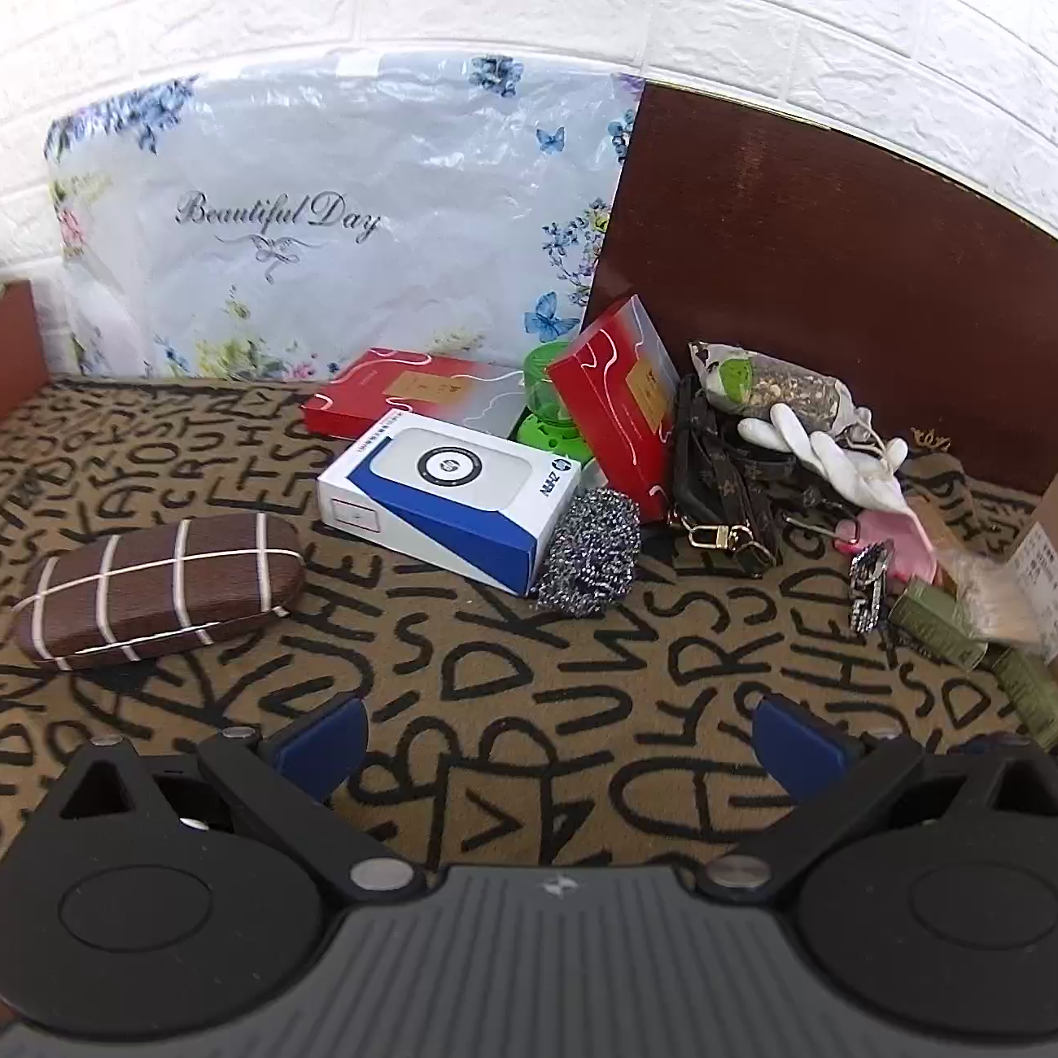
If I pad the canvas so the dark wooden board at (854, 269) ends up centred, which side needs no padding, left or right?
Left
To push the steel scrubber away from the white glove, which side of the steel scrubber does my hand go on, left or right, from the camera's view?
Right
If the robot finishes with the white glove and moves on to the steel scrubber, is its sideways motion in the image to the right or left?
Left
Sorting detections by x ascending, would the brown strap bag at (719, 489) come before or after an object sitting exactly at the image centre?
After
